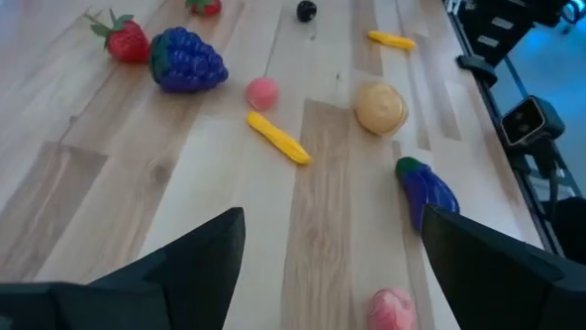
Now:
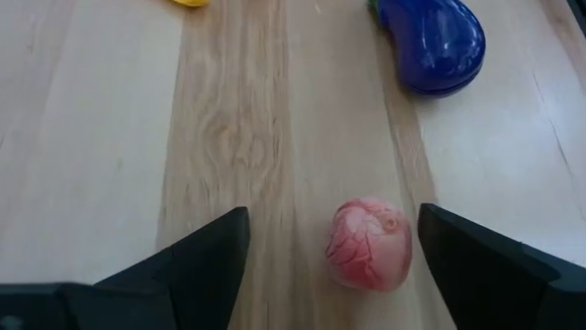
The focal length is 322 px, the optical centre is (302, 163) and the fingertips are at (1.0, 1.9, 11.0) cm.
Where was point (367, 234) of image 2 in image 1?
[394, 308]
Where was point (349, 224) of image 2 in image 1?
[385, 301]
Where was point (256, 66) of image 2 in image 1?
[333, 202]
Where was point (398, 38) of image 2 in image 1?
[413, 199]
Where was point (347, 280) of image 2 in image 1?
out of view
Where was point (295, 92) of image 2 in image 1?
[353, 220]
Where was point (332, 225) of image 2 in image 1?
[373, 299]
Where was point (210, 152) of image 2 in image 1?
[308, 247]
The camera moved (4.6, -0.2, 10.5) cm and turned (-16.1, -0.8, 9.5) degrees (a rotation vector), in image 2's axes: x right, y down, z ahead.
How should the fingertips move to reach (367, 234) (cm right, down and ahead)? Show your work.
In image 1: (394, 308)
Lens distortion: small
Without the rotation = (394, 308) rotated by (16.1, 0.8, -9.5) degrees = (406, 194)
Shift in y = 194 - 234 = -40 px
Pixels from centre = 194 - 163 = 31 px
Depth = (focal length × move down - pixels from centre × move ahead) / shift = (322 × (-0.2) - 31 × 10.5) / (-40) = (-64.4 - 325.5) / (-40) = -389.9 / (-40) = 9.7 cm
Right of the camera = (x - centre x) × depth / focal length = (367 - 302) × 9.7 / 322 = 2.0 cm
Down from the camera = (y - centre y) × depth / focal length = (234 - 163) × 9.7 / 322 = 2.1 cm
From the fingertips = (right, down, depth) - fingertips = (2.0, 2.1, 9.7) - (1.0, 1.9, 11.0) = (1.0, 0.2, -1.3) cm
Would closing now pinch that exact spot? yes
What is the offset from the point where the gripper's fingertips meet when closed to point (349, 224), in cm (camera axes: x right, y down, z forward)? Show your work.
In image 1: (385, 301)
Lens distortion: small
Without the rotation = (385, 301) rotated by (16.1, 0.8, -9.5) degrees = (397, 189)
Shift in x = 397 - 349 = 48 px
Pixels from centre = 397 - 302 = 95 px
Depth = (focal length × move right - pixels from centre × move ahead) / shift = (322 × 4.6 - 95 × 10.5) / 48 = (1481.2 - 997.5) / 48 = 483.7 / 48 = 10.1 cm
Right of the camera = (x - centre x) × depth / focal length = (349 - 302) × 10.1 / 322 = 1.5 cm
Down from the camera = (y - centre y) × depth / focal length = (224 - 163) × 10.1 / 322 = 1.9 cm
From the fingertips = (right, down, depth) - fingertips = (1.5, 1.9, 10.1) - (1.0, 1.9, 11.0) = (0.5, 0.0, -0.9) cm
Would closing now pinch that exact spot? yes
